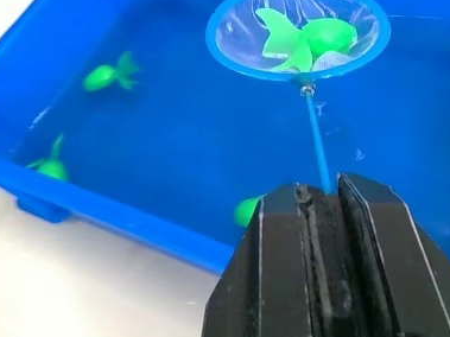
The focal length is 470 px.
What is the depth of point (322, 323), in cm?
6.0
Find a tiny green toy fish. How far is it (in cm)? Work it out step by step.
Position in the image: (105, 74)
Endpoints: (89, 91), (137, 66)
Size in pixels = √((137 − 89)² + (91 − 66)²) = 54 px
Physical size ≈ 3.7 cm
Depth = focal length × physical size / size in pixels = 470 × 3.7 / 54 = 32.2 cm
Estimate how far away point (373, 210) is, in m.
0.071
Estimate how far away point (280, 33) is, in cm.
20.1
